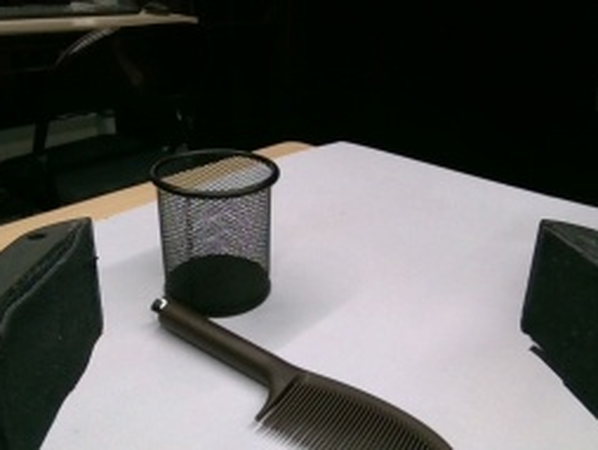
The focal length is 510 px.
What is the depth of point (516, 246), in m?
0.480
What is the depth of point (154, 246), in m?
0.460
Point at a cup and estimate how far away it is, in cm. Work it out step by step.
Position in the image: (222, 227)
Edge pixels: (161, 232), (269, 232)
Size in pixels = 269 - 161 = 108 px
True size ≈ 7.5 cm
Distance = focal length × true size / size in pixels = 510 × 7.5 / 108 = 35.4 cm
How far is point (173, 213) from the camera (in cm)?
34.1
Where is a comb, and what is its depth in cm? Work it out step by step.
Position in the image: (319, 415)
Edge pixels: (283, 442), (320, 376)
Size in pixels = √((320 - 283)² + (442 - 376)²) = 76 px
True size ≈ 4.4 cm
Distance = focal length × true size / size in pixels = 510 × 4.4 / 76 = 29.5 cm
